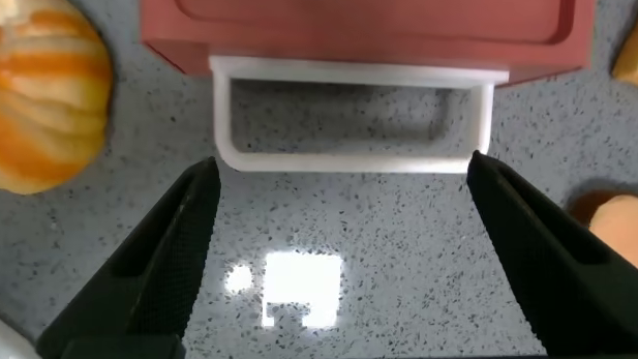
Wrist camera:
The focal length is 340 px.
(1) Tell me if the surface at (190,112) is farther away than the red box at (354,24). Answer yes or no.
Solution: Yes.
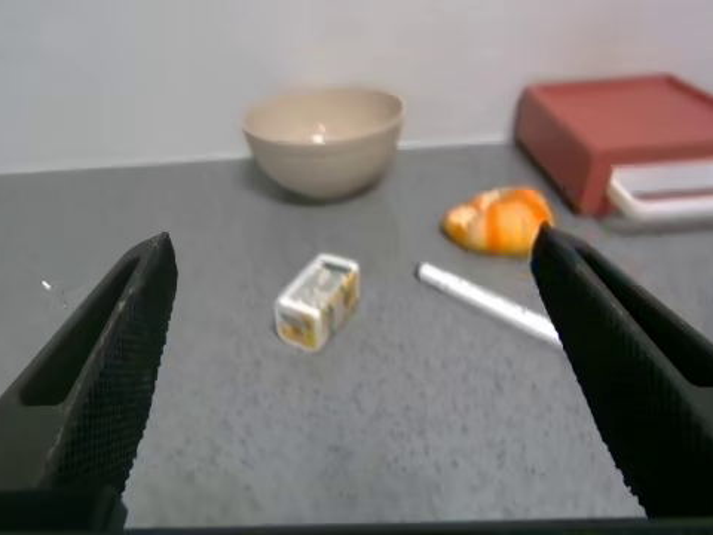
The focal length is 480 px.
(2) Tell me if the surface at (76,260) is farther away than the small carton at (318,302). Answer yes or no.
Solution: Yes.
